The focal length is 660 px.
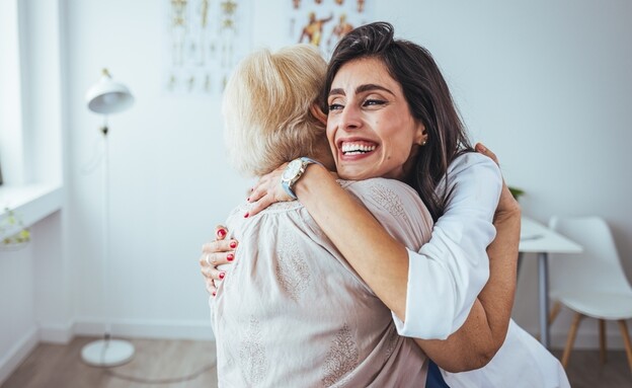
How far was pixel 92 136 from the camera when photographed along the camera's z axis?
12.4 feet

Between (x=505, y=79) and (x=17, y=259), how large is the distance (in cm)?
289

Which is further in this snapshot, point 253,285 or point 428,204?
point 428,204

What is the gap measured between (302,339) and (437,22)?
9.76 feet

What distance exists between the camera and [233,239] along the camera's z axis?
1.24 meters

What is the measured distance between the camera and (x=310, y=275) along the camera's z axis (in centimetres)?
109

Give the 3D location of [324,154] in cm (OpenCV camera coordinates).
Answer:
(2, -8, 134)

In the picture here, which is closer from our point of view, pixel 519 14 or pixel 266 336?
pixel 266 336

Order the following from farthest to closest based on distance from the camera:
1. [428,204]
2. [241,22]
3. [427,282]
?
[241,22], [428,204], [427,282]

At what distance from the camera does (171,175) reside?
382 cm

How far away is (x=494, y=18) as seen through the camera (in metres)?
3.74

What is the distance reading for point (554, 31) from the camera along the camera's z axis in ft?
12.3

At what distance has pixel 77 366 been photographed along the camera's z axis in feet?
11.4

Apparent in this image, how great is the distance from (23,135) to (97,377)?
1354 mm

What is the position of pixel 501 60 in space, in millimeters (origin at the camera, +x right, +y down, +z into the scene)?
(1065, -766, 3785)

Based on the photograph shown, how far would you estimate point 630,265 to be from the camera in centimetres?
400

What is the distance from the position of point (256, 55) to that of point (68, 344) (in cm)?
304

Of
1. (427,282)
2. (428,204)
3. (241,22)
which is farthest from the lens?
(241,22)

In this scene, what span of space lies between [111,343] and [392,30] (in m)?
3.03

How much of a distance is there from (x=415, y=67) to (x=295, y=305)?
51 cm

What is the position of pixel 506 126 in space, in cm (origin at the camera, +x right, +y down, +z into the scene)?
(111, -39, 384)

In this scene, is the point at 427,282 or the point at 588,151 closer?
the point at 427,282

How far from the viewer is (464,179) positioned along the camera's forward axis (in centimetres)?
132
